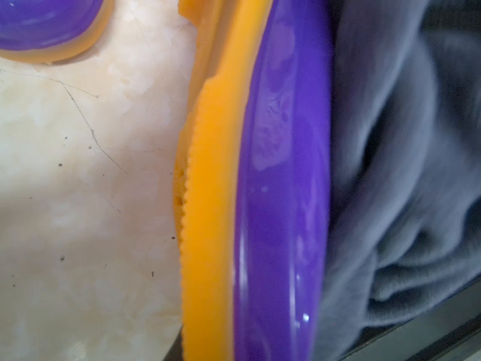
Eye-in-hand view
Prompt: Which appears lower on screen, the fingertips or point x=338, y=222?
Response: In the frame, the fingertips appear lower than point x=338, y=222.

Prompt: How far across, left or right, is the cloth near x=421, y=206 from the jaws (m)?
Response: Looks like 0.054 m to the right.

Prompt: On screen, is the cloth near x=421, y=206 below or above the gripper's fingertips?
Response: In the shot, the cloth near x=421, y=206 is above the gripper's fingertips.

